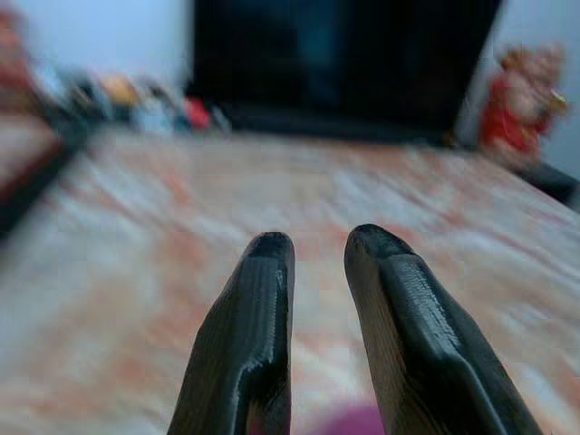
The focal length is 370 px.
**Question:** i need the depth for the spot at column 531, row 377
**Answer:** Looks like 31.6 cm.

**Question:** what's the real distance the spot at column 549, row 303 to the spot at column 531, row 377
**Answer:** Approximately 13.5 cm.

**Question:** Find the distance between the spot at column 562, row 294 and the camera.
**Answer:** Estimated at 43.1 cm.

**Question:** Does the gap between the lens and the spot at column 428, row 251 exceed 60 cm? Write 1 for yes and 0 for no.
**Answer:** 0

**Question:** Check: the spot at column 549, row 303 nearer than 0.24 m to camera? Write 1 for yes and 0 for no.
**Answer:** 0

